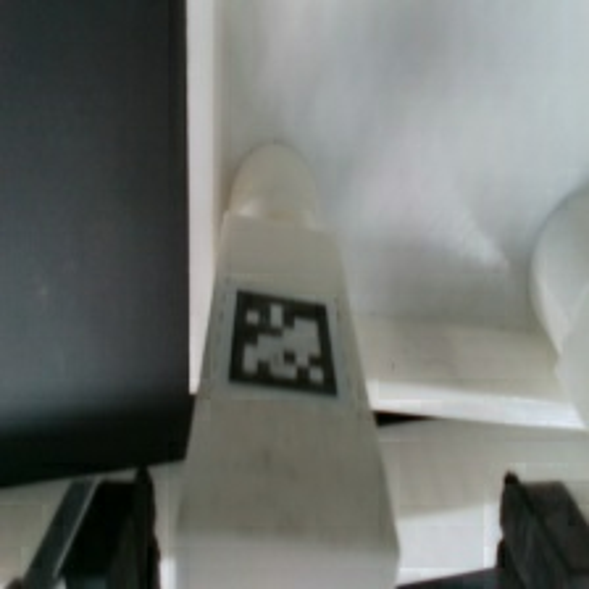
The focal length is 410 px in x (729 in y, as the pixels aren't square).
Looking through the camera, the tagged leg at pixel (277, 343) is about 8.0 centimetres away.
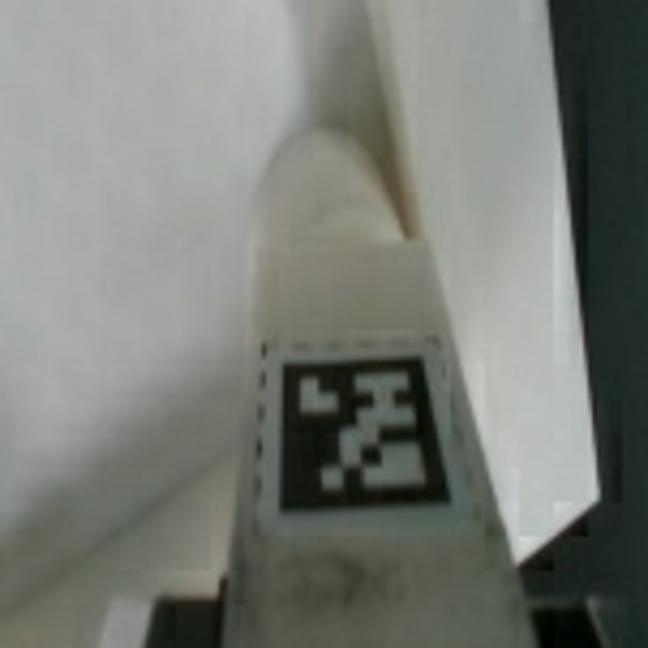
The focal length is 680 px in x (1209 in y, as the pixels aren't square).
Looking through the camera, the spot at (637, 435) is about 18.4 centimetres away.
